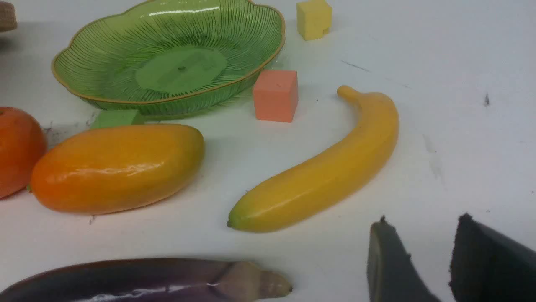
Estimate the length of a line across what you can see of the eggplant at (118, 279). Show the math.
Physical size: about 15.1 cm
Edges: (23, 279), (286, 279)
Size in the image = 286 - 23 = 263 px
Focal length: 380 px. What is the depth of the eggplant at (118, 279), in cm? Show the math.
Depth = focal length * physical size / size in the image = 380 * 15.1 / 263 = 21.8 cm
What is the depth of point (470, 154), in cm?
30.7
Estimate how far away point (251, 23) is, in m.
0.461
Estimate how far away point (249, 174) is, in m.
0.309
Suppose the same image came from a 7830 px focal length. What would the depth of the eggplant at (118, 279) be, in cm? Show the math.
Depth = focal length * physical size / size in the image = 7830 * 15.1 / 263 = 449.6 cm
